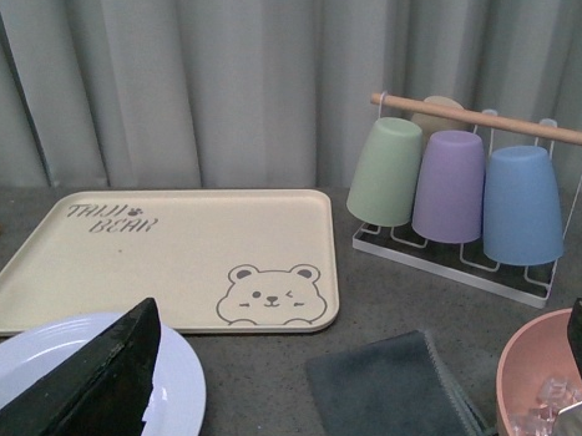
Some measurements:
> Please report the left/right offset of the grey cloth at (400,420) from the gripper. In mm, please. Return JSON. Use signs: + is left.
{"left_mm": -63}
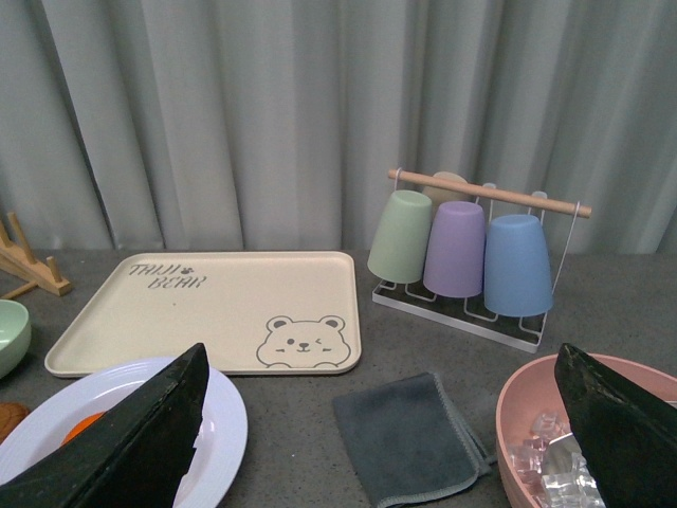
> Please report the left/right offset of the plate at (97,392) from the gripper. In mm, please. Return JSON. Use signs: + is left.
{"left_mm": 259}
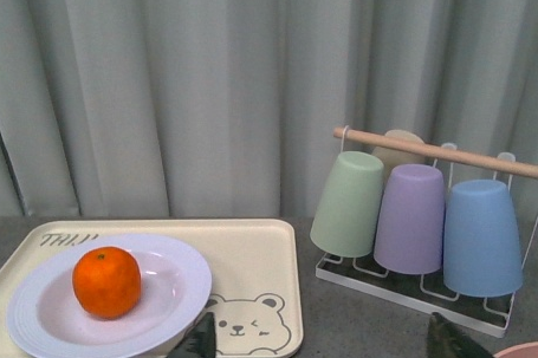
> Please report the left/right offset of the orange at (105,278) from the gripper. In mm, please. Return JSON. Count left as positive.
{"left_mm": 188}
